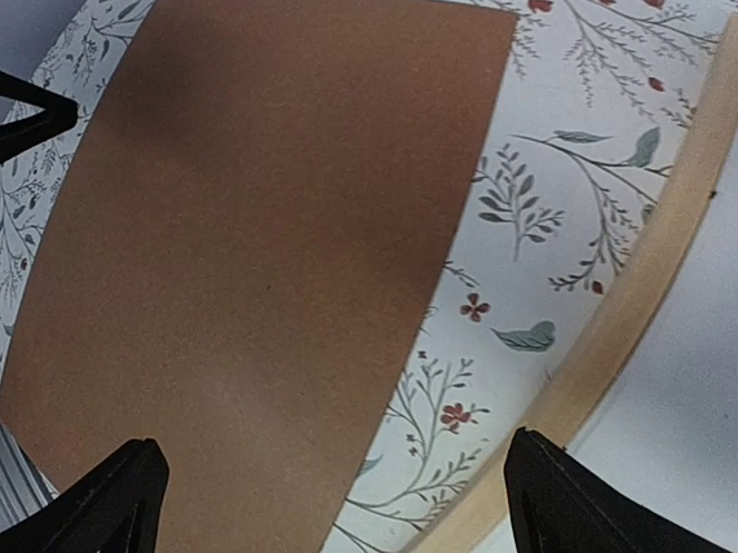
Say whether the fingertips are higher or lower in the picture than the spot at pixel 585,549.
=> higher
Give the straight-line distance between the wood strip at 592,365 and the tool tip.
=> approx. 0.111 metres
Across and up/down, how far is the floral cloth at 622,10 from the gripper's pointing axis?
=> 0.168 metres to the right; 0.126 metres up
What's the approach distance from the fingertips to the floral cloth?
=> approx. 0.163 metres
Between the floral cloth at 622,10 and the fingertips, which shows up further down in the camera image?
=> the fingertips
